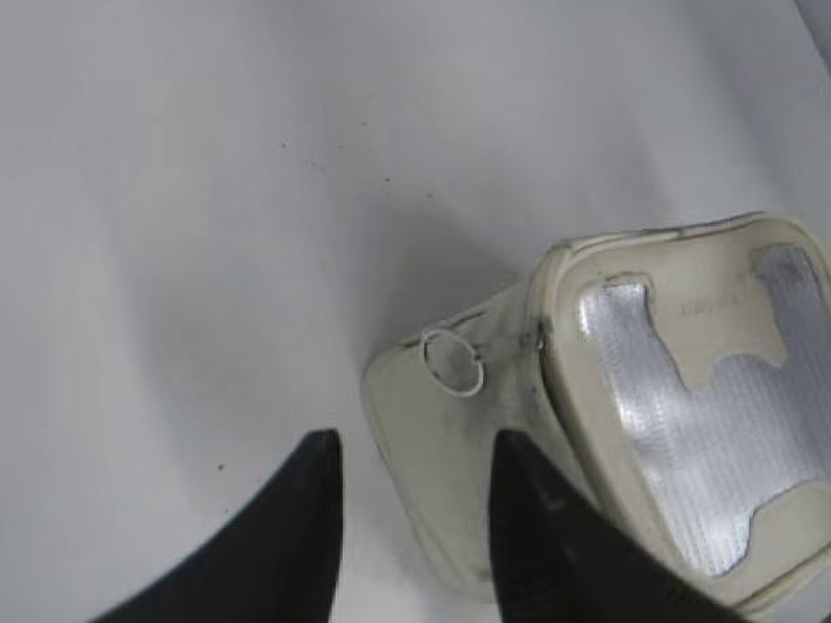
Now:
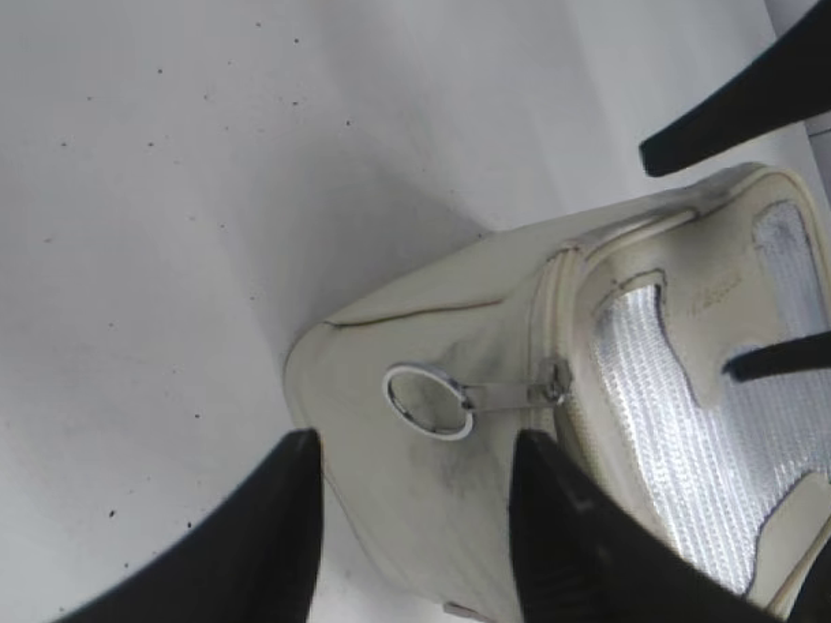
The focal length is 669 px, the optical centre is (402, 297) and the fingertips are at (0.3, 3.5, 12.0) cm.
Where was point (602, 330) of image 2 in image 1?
[589, 309]
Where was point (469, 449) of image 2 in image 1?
[483, 402]
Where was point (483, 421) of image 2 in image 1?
[492, 374]
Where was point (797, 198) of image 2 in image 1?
[804, 242]
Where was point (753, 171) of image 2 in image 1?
[751, 214]
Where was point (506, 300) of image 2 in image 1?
[515, 286]
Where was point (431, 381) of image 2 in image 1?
[455, 343]
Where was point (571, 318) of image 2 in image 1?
[556, 288]
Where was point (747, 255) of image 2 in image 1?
[744, 281]
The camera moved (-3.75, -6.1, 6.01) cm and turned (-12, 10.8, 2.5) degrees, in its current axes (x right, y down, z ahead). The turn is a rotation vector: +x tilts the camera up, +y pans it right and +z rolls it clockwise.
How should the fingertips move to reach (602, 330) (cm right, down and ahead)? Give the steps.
Match in image 1: (589, 309)
Lens distortion: small
With the camera's turn undone = (589, 309) rotated by (12, -10.8, -2.5) degrees = (458, 164)
Shift in y = 164 - 330 = -166 px
Pixels from centre = 164 - 297 = -133 px
Depth = (focal length * move down - pixels from centre * move ahead) / shift = (669 * (-6.1) - (-133) * 6.01) / (-166) = (-4080.9 - (-799.33)) / (-166) = -3281.57 / (-166) = 19.8 cm
Right of the camera = (x - centre x) * depth / focal length = (602 - 402) * 19.8 / 669 = 5.9 cm
Down from the camera = (y - centre y) * depth / focal length = (330 - 297) * 19.8 / 669 = 1.0 cm
From the fingertips = (right, down, depth) - fingertips = (5.9, 1.0, 19.8) - (0.3, 3.5, 12.0) = (5.6, -2.5, 7.8) cm
Would the fingertips close on that exact spot? no
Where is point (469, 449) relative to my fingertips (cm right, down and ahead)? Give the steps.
Match in image 1: (483, 402)
Lens distortion: small
With the camera's turn undone = (483, 402) rotated by (12, -10.8, -2.5) degrees = (357, 260)
Shift in y = 260 - 449 = -189 px
Pixels from centre = 260 - 297 = -37 px
Depth = (focal length * move down - pixels from centre * move ahead) / shift = (669 * (-6.1) - (-37) * 6.01) / (-189) = (-4080.9 - (-222.37)) / (-189) = -3858.53 / (-189) = 20.4 cm
Right of the camera = (x - centre x) * depth / focal length = (469 - 402) * 20.4 / 669 = 2.0 cm
Down from the camera = (y - centre y) * depth / focal length = (449 - 297) * 20.4 / 669 = 4.6 cm
From the fingertips = (right, down, depth) - fingertips = (2.0, 4.6, 20.4) - (0.3, 3.5, 12.0) = (1.7, 1.1, 8.4) cm
Would the fingertips close on that exact spot? no
